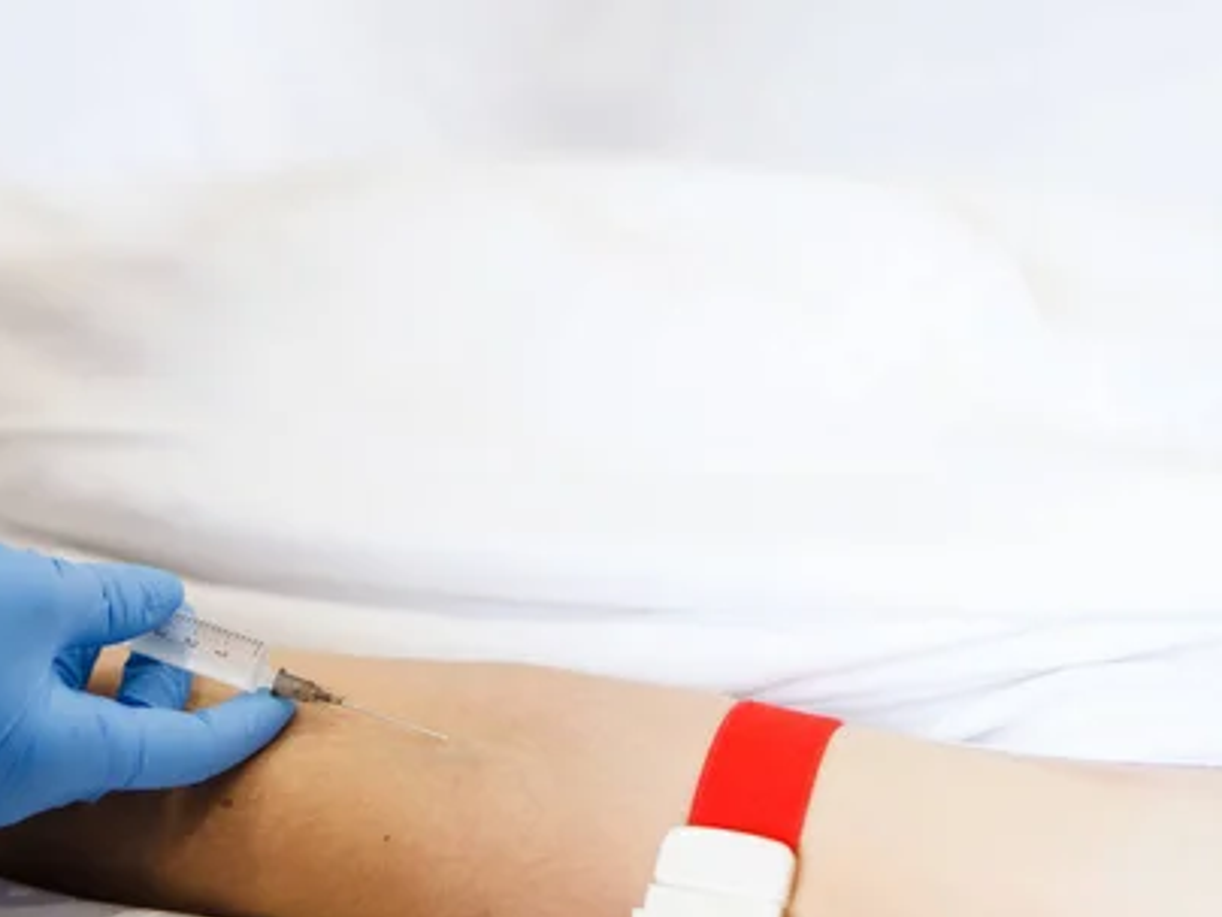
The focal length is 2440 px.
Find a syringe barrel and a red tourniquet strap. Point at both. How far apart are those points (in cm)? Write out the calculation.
Syringe barrel: pixel (210, 652), depth ≈ 55.9 cm
Red tourniquet strap: pixel (760, 773), depth ≈ 52.8 cm
Difference across the image ≈ 12.5 cm
Depth difference = 55.9 − 52.8 = 3.1 cm
Total distance = √(difference across the image² + depth difference²) = √(12.5² + 3.1²) = 12.9 cm
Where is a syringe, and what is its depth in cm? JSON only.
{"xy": [158, 646], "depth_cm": 56.2}
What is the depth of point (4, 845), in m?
0.58
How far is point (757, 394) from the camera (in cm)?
61.9
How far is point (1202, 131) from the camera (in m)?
0.71
